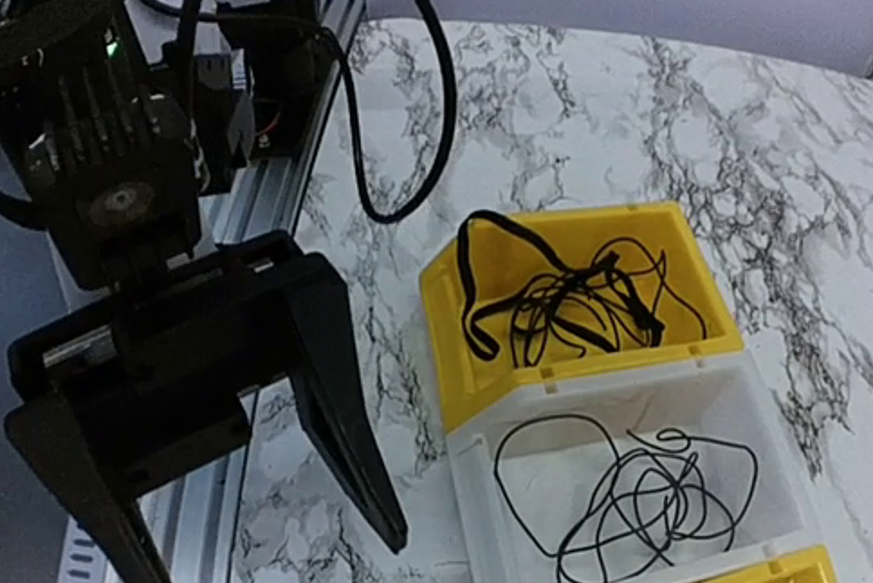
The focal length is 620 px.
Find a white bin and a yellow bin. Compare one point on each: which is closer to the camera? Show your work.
White bin: at (715, 396), depth: about 35.9 cm
Yellow bin: at (505, 260), depth: about 40.8 cm
Depths: 35.9 < 40.8
Closer: white bin
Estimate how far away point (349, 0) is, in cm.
67.4
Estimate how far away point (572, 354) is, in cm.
41.8
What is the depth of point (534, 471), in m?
0.382
